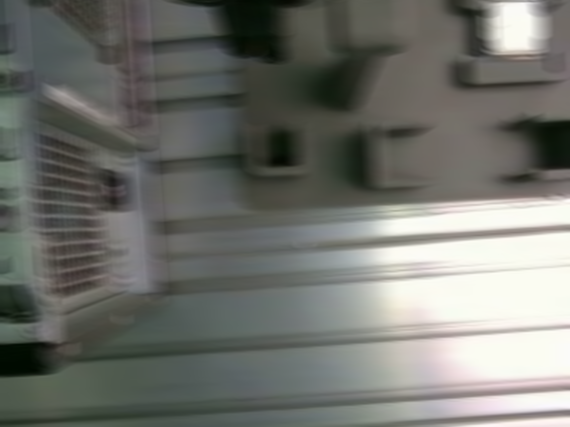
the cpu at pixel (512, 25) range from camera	35.5 cm.
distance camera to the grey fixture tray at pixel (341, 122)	37.0 cm.
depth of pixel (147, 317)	37.4 cm.
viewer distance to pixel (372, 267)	37.3 cm.
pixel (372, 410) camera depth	37.2 cm.
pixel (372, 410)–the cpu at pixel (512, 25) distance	25.8 cm.
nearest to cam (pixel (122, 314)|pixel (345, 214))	Pixel (122, 314).
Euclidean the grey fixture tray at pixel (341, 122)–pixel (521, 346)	18.5 cm.
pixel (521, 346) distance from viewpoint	37.1 cm.
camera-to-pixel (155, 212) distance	37.6 cm.
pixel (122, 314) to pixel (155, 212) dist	9.8 cm.
